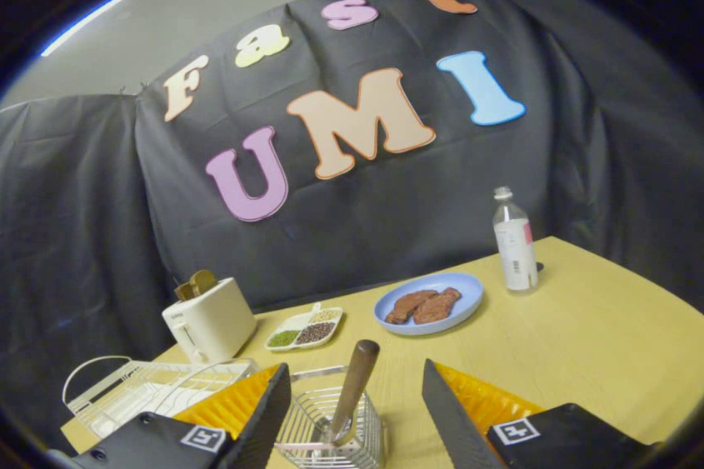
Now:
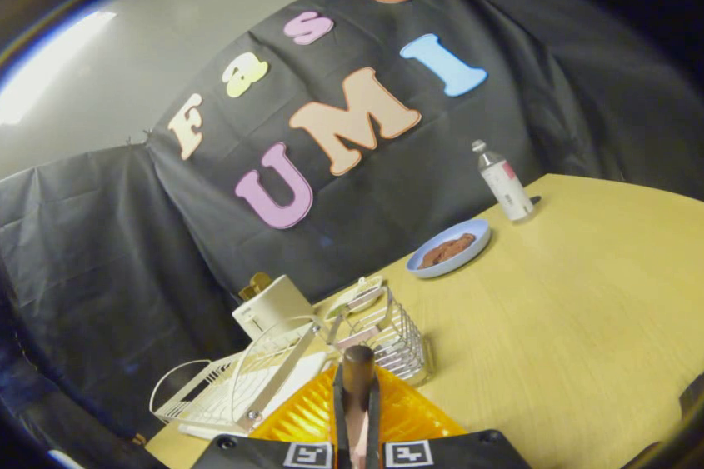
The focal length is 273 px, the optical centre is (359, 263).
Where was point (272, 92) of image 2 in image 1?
[281, 70]
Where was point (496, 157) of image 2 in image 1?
[517, 213]
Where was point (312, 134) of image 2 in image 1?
[307, 126]
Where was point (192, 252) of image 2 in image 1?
[143, 225]
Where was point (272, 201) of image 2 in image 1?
[242, 188]
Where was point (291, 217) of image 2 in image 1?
[257, 210]
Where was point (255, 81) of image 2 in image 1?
[269, 54]
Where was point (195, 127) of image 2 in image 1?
[189, 90]
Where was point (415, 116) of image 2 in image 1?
[429, 135]
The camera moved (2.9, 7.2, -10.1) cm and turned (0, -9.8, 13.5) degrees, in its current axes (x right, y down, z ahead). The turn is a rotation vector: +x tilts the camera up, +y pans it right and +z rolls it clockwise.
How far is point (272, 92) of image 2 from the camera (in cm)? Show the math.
In image 1: (281, 70)
Lens distortion: too large to triangulate
Depth by eye ≈ 82.4 cm
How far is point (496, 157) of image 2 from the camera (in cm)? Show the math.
In image 1: (517, 213)
Lens distortion: too large to triangulate
Depth by eye ≈ 43.0 cm
